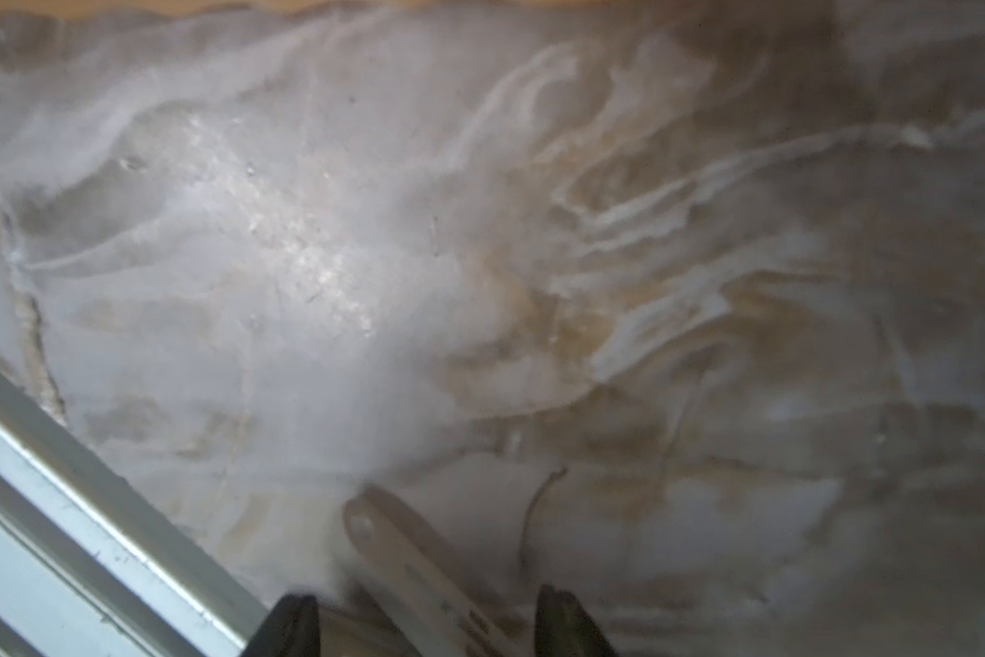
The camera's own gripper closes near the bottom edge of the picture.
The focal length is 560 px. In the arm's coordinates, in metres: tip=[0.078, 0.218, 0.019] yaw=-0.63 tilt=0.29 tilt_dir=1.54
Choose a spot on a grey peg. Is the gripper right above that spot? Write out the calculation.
Grey peg: pixel (393, 542)
Spot straight below the gripper: (433, 623)
Offset right in the picture ≈ -0.008 m
Offset up in the picture ≈ 0.010 m
Picture right, in the arm's axes = (cos(yaw), sin(yaw)) = (cos(-0.63), sin(-0.63)) = (0.808, -0.589)
Picture up, in the arm's axes = (-sin(yaw), cos(yaw)) = (0.589, 0.808)
Move = offset right × picture right + offset up × picture up = -0.008 × (0.808, -0.589) + 0.010 × (0.589, 0.808) = (-0.001, 0.013) m
Target = tip + move = (0.078, 0.218) + (-0.001, 0.013) = (0.077, 0.231) m
Length of the move = √((-0.001)² + 0.013²) = 0.013 m
Lined up (within 0.02 m)? 0.013 < 0.02, so yes
